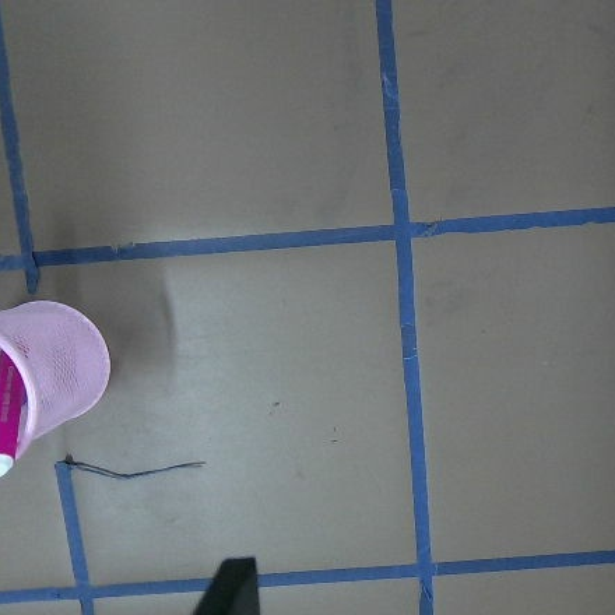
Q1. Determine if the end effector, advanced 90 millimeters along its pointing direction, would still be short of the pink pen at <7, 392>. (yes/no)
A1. Yes

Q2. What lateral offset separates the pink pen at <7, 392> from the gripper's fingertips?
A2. It comes to 23.7 centimeters to the left.

